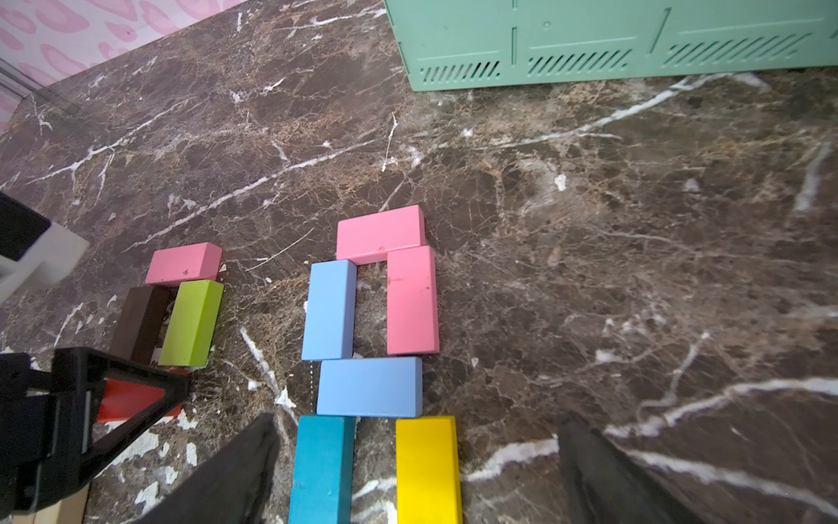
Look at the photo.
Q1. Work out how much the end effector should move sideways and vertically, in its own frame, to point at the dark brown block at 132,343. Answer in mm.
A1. 226 mm to the left; 68 mm down

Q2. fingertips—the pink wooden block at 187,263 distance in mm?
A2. 244 mm

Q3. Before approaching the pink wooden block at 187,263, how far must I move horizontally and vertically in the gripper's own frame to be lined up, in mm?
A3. 190 mm to the left; 20 mm down

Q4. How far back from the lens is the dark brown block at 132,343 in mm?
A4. 231 mm

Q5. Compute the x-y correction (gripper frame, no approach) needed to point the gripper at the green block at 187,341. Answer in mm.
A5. 170 mm to the left; 57 mm down

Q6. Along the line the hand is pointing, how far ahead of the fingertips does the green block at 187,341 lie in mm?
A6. 105 mm

